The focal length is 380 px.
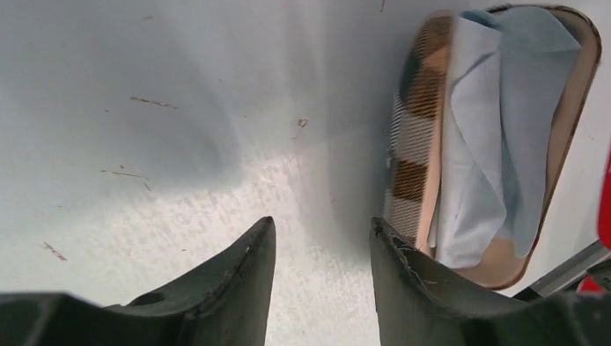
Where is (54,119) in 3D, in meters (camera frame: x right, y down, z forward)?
(-0.079, -0.017, 0.123)

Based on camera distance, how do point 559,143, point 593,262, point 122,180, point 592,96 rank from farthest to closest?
point 593,262 > point 592,96 > point 559,143 > point 122,180

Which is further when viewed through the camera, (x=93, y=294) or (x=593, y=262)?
(x=593, y=262)

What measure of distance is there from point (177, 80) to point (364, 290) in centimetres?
16.8

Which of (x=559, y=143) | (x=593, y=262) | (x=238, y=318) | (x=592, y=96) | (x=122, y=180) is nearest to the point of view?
(x=238, y=318)

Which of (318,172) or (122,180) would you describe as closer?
(122,180)

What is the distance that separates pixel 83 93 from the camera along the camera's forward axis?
0.402ft

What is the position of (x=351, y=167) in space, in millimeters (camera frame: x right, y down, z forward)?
(23, -3, 184)

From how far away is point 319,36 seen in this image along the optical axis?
0.478 feet

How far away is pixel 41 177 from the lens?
0.13 metres

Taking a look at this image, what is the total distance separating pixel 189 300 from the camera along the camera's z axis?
70mm

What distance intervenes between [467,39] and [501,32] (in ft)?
0.07

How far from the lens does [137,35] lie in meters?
0.12

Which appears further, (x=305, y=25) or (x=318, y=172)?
(x=318, y=172)

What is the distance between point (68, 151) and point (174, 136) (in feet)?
0.11

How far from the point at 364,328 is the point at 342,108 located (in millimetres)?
164

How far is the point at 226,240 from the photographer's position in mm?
172

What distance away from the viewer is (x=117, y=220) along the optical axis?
147 millimetres

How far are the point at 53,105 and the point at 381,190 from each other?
5.73 inches

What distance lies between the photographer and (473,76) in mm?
152

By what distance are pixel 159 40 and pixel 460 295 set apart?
0.12m

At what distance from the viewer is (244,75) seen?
0.14 metres

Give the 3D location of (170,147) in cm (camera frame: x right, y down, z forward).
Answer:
(-5.0, -0.9, 14.2)
